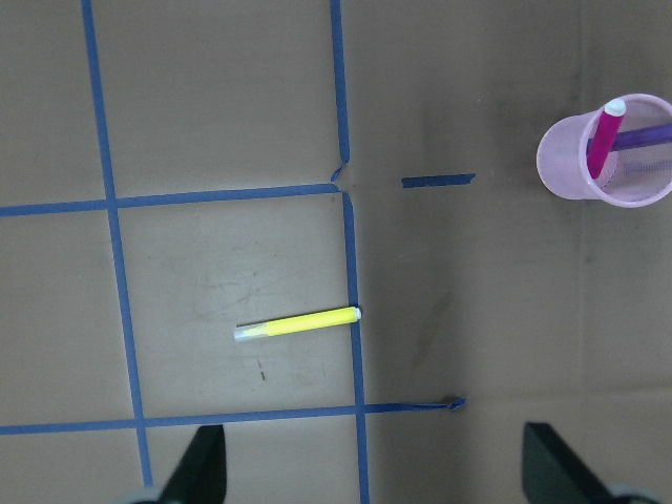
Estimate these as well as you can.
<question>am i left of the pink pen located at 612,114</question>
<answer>yes</answer>
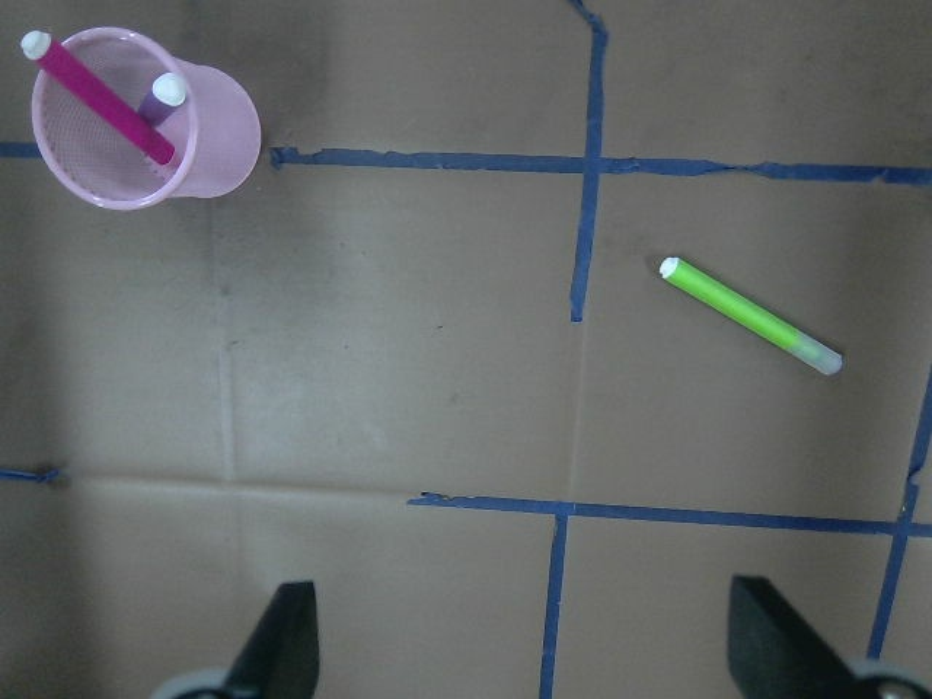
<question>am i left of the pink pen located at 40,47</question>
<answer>no</answer>
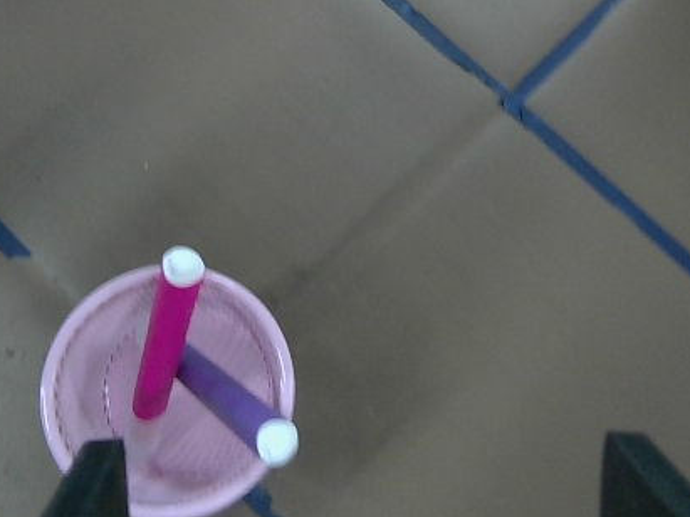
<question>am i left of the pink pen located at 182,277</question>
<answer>no</answer>
